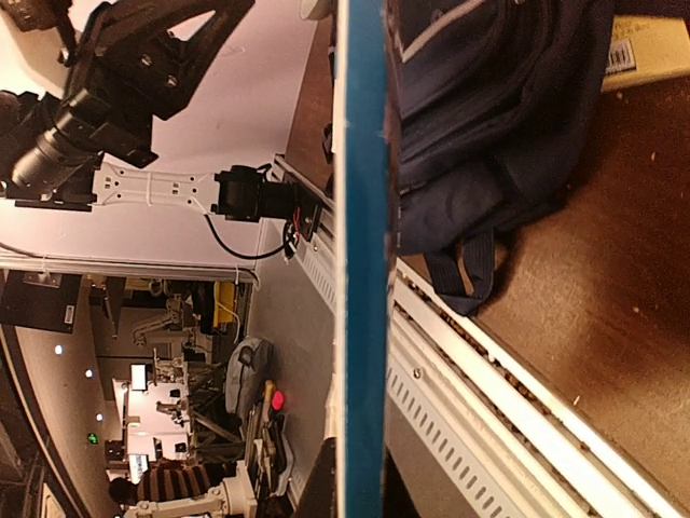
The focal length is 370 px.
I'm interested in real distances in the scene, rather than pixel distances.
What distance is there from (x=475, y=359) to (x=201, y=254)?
0.700m

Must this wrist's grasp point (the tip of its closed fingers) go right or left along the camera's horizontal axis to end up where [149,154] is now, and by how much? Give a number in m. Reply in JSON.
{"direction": "left", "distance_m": 0.112}

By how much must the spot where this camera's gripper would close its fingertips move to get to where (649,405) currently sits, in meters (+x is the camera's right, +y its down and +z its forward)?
(0.163, 0.027, 0.051)

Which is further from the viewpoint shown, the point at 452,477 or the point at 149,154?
the point at 452,477

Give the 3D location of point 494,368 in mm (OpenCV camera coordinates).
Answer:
(108, 84, 251)

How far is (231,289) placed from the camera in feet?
3.369

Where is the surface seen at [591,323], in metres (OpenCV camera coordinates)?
(0.145, 0.040, 0.185)

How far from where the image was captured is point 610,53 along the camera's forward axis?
161 millimetres

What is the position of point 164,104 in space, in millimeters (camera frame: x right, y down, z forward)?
(-103, -85, 173)

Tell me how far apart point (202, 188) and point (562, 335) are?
0.499m

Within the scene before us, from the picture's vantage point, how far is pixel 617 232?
17.3 cm

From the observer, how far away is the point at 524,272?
234 mm

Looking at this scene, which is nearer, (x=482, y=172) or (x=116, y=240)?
(x=482, y=172)

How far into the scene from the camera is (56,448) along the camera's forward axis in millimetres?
3163

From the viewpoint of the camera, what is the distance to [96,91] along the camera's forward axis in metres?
0.128

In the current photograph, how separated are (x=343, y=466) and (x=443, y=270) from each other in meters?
0.255

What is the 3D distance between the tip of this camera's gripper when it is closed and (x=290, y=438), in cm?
60.1

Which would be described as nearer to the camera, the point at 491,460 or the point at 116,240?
the point at 491,460

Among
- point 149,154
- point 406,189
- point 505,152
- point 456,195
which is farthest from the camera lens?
point 406,189

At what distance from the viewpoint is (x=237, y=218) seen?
0.557m

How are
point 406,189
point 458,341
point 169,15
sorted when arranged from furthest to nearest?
point 458,341 > point 406,189 > point 169,15

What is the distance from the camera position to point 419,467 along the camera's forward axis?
30.7cm

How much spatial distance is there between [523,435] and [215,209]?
1.614 feet

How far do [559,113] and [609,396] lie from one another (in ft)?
0.552

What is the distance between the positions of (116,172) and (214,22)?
1.307 feet

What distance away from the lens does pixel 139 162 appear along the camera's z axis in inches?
6.94

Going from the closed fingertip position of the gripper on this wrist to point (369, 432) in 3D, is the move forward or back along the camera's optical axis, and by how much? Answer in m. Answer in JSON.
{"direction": "back", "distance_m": 0.033}
